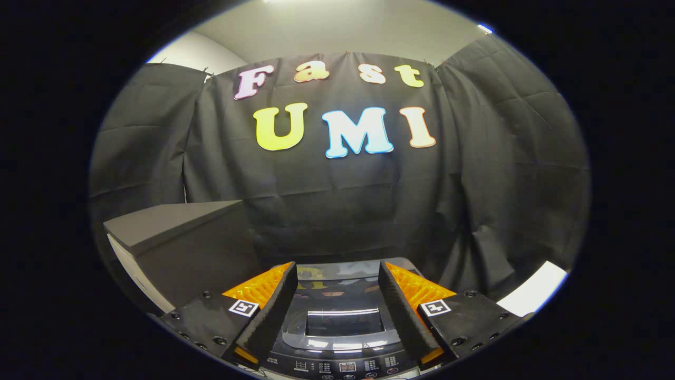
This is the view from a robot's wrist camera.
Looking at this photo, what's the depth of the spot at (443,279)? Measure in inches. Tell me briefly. The spot at (443,279) is at a depth of 33.5 inches.
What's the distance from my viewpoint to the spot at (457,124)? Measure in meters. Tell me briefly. The spot at (457,124) sits 0.774 meters from the camera.
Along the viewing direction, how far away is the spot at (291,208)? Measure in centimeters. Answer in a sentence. In this image, the depth of the spot at (291,208) is roughly 87.5 centimeters.
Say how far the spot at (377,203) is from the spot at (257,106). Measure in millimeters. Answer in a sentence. Between the spot at (377,203) and the spot at (257,106), the distance is 962 millimeters.
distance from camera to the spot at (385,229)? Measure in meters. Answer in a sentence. The spot at (385,229) has a depth from the camera of 0.881 meters.
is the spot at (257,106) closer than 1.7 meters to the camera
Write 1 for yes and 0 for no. 1
